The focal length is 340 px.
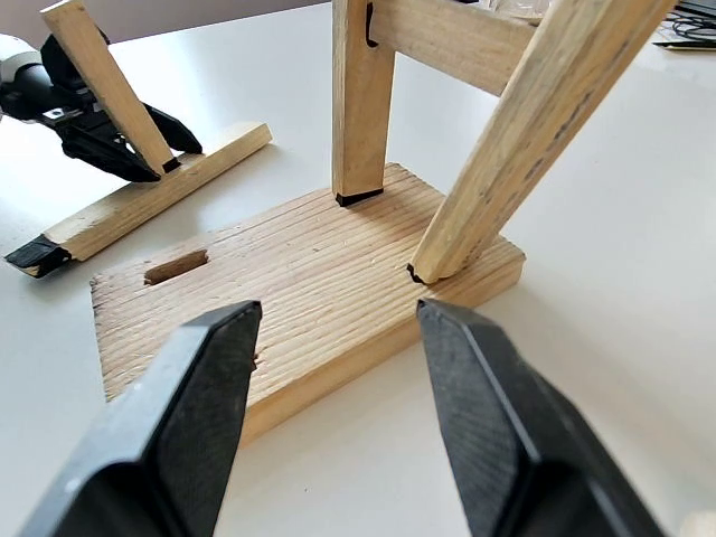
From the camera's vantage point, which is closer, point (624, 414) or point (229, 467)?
point (229, 467)

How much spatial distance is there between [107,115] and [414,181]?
0.232m

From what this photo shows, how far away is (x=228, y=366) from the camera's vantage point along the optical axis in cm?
7.9

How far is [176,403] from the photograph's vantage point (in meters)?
0.059

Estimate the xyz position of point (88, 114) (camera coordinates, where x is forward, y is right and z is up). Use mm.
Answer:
(272, -210, 140)

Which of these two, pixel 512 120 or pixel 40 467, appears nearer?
pixel 512 120

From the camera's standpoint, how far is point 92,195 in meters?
0.302

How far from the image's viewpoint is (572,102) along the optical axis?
0.104 m

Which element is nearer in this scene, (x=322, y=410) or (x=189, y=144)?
(x=322, y=410)

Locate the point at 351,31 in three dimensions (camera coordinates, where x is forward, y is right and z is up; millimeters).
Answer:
(168, 1, 127)

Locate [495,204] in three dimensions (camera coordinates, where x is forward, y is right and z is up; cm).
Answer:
(13.8, 5.9, 3.4)

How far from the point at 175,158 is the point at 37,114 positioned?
112mm

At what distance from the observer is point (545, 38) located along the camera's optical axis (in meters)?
0.095

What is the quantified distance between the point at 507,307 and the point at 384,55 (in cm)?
15.2

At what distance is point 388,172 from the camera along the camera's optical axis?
0.246m

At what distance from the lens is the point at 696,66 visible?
357 millimetres

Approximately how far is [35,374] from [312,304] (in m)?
0.165

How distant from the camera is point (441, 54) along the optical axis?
0.145 metres

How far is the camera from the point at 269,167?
0.305 metres

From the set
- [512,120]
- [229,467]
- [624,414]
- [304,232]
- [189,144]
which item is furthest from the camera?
[189,144]

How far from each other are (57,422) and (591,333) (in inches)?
10.99

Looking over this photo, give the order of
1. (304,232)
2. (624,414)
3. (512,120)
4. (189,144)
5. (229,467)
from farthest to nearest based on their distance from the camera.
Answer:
1. (189,144)
2. (304,232)
3. (624,414)
4. (512,120)
5. (229,467)

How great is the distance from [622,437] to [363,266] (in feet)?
0.463
